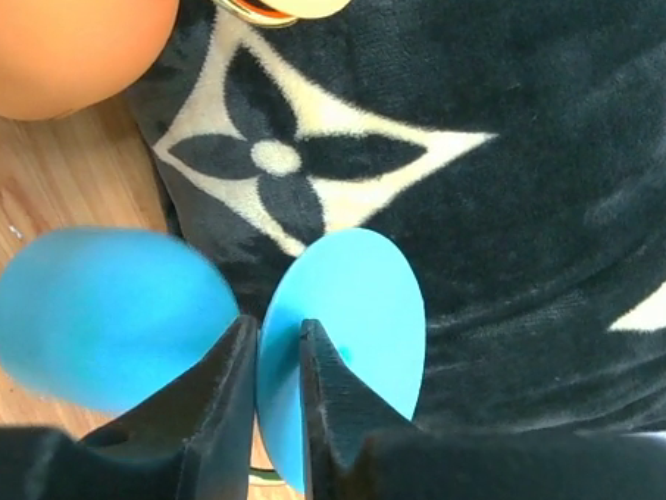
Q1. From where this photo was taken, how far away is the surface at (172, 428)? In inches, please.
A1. 3.0 in

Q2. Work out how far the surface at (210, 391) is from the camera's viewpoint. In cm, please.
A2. 9.2 cm

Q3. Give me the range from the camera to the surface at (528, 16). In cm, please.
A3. 23.4 cm

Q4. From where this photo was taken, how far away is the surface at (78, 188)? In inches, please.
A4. 14.6 in

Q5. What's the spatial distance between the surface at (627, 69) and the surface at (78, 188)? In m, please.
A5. 0.322 m

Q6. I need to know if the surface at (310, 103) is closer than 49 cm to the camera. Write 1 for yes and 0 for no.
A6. 1

